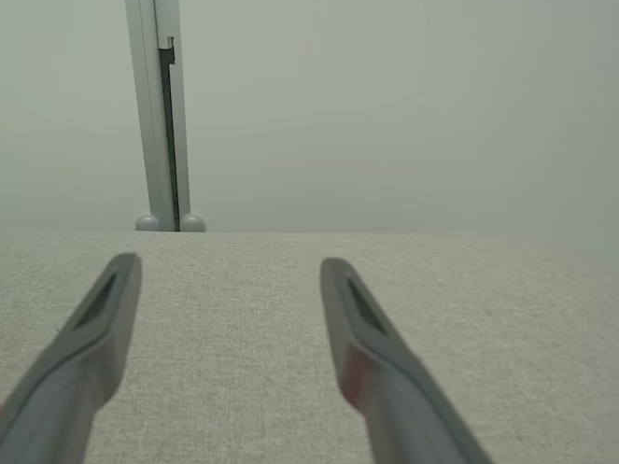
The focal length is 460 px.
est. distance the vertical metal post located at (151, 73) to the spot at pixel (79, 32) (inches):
4.0
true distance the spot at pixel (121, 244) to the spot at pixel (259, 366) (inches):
7.6
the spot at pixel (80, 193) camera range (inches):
25.8
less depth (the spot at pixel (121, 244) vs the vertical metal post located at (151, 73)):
spot at pixel (121, 244)
